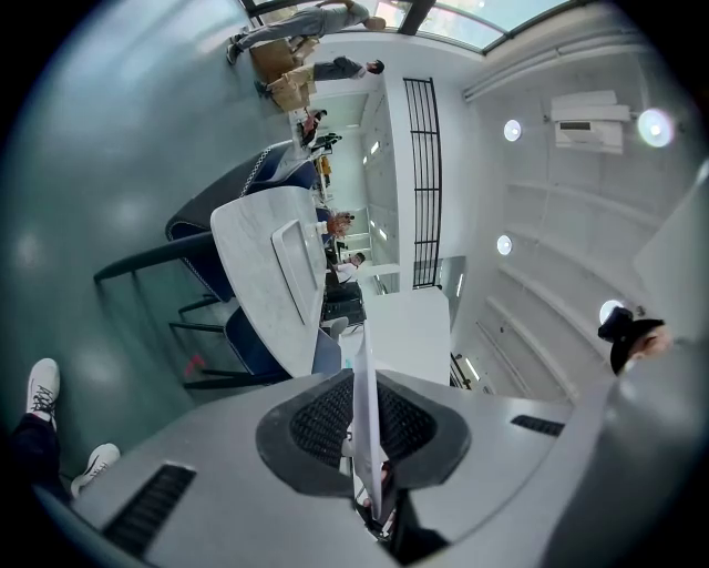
The spot at pixel x=331, y=130 closer than 8 feet to the lens?
Answer:
No.
The spot at pixel x=302, y=152 closer than 7.6 feet to the lens?
Answer:
No.
The spot at pixel x=456, y=335 closer than 44 feet to the lens?
Answer:
Yes.
The spot at pixel x=304, y=331 closer than 1.1 feet to the lens?
Answer:
No.
The spot at pixel x=339, y=416 closer than 0.7 feet to the lens?
Answer:
Yes.
The spot at pixel x=386, y=202 closer than 20 feet to the lens?
Answer:
Yes.
Determine the distance from the spot at pixel x=302, y=152 to the spot at pixel x=386, y=202. [feet] Number only.
Answer:
10.4
